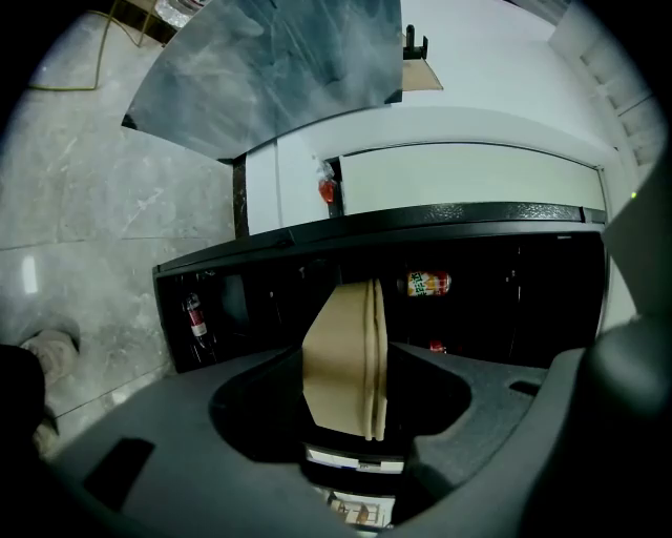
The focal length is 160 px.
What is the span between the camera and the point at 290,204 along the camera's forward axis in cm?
61.3

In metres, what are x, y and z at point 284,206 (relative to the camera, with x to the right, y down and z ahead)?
(-0.222, -0.254, 0.610)

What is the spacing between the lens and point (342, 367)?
82 millimetres

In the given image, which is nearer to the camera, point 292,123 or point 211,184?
point 292,123

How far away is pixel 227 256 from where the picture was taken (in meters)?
0.210

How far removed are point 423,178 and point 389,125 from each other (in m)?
0.284

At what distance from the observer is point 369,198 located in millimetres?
718

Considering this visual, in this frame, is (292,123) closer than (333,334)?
No

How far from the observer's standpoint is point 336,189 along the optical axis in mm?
827

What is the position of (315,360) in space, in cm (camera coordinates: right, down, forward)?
(-1.4, 5.7, 8.8)

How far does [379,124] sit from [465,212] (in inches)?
26.82

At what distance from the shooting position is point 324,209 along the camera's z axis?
2.729 feet

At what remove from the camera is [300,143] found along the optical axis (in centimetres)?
59.1

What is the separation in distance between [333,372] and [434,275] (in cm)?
32.5

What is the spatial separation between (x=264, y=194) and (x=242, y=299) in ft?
1.491

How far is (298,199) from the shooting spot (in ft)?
2.054

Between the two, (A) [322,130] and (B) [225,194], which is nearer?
(A) [322,130]
